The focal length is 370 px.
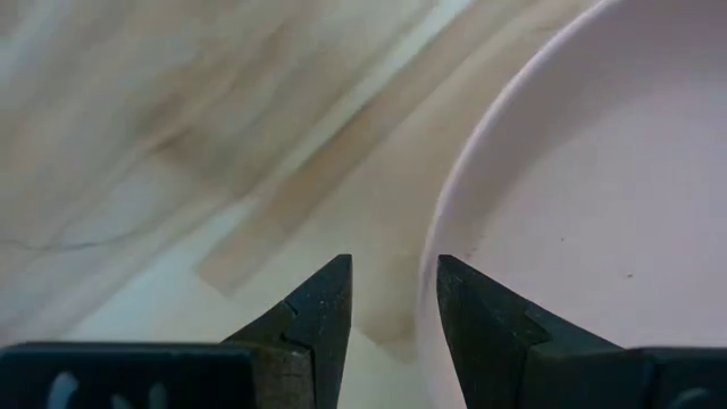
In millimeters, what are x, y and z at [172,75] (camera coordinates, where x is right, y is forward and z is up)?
(-57, 108, 39)

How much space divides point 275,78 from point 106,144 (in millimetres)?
55

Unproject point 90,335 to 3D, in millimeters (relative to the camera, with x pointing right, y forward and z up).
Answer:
(-100, 132, -46)

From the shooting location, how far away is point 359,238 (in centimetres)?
13.7

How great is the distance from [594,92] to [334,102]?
0.294 ft

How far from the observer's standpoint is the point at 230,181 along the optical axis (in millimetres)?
122

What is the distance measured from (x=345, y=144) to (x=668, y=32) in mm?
114

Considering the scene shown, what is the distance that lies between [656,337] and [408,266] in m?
0.117

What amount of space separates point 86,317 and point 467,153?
0.145 m

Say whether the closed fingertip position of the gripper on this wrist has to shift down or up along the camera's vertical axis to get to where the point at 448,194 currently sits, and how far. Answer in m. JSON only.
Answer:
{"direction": "up", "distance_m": 0.023}

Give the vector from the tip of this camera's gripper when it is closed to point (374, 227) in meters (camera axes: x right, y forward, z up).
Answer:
(-0.007, 0.027, 0.012)

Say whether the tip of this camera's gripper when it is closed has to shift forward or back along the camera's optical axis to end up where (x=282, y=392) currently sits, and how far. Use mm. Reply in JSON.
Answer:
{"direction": "back", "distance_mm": 69}

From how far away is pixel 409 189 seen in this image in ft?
0.438

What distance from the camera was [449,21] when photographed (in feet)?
0.381

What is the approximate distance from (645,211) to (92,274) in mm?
206

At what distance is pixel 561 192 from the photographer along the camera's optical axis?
0.448 feet

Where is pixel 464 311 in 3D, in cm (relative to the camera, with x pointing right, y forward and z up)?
(2.2, 8.2, -2.3)

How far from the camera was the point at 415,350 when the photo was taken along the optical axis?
0.524 ft

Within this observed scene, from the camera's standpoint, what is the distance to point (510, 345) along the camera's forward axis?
0.064 metres

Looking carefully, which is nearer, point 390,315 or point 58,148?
point 58,148

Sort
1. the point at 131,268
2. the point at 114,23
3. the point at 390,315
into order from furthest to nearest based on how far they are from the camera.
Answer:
the point at 390,315, the point at 131,268, the point at 114,23

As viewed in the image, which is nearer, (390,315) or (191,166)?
(191,166)

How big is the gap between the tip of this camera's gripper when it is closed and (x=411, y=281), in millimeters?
40

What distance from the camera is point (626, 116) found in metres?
0.131

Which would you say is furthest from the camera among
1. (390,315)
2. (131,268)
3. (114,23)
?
(390,315)

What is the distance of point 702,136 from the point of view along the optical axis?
138 mm
